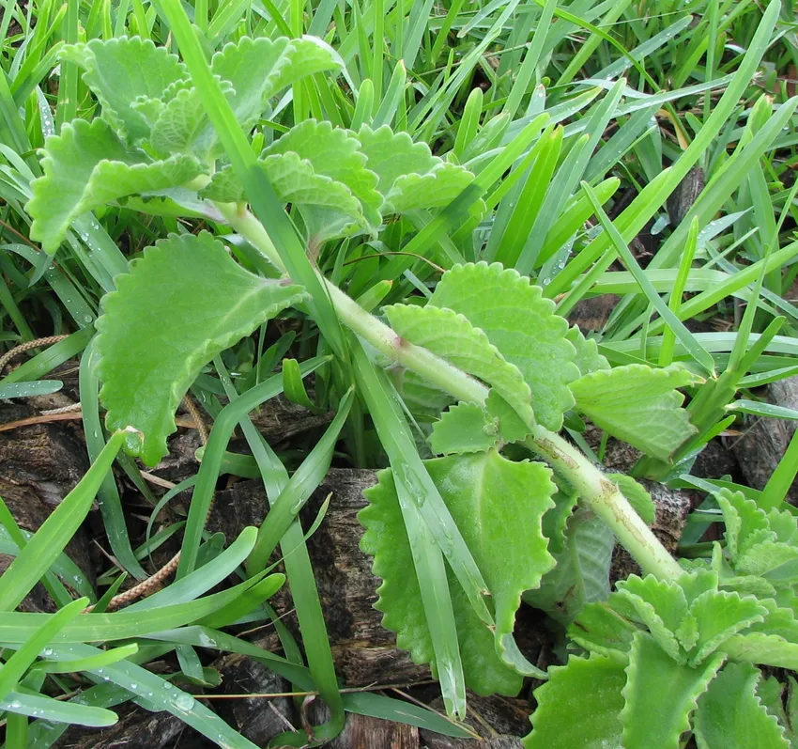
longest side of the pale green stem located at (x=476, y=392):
14.3 cm
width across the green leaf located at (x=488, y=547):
5.4 cm
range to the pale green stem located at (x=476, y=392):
28.2 cm
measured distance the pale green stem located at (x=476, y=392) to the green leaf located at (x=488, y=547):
3.8 cm
